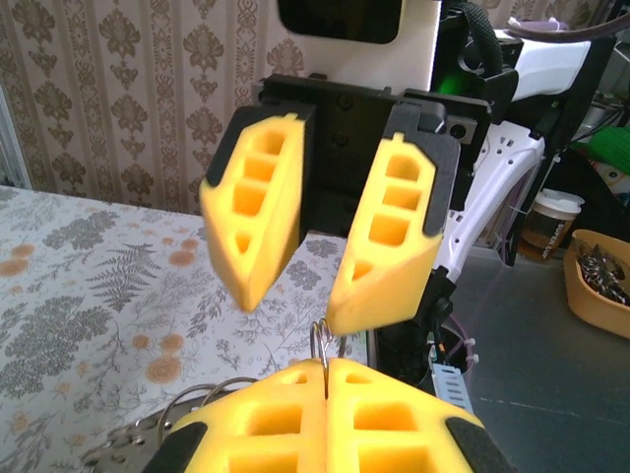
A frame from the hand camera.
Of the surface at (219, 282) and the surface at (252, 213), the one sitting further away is the surface at (219, 282).
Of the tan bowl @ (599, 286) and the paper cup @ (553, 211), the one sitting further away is the paper cup.
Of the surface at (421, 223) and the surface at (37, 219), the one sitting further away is the surface at (37, 219).
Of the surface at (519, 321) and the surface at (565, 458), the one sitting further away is the surface at (519, 321).
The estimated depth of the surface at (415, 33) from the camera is 0.129 metres.
